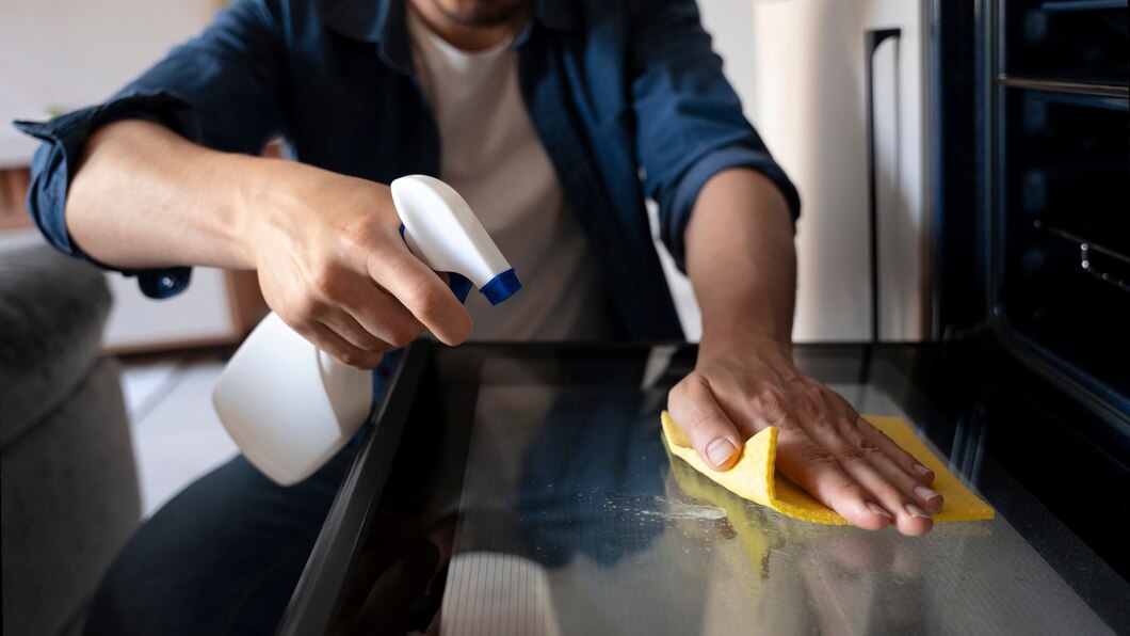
The scene depth at the yellow cleaning cloth at (x=804, y=504) is 781 mm.
Relative to the camera, the white spray bottle at (x=325, y=390) sits at a depth of 926 mm.
Of the two, the spot at pixel (x=679, y=432) and the white t-shirt at (x=510, y=191), the farther is the white t-shirt at (x=510, y=191).
A string stretched from the white t-shirt at (x=510, y=191) to the yellow cleaning cloth at (x=804, y=504) would measure 568 mm.
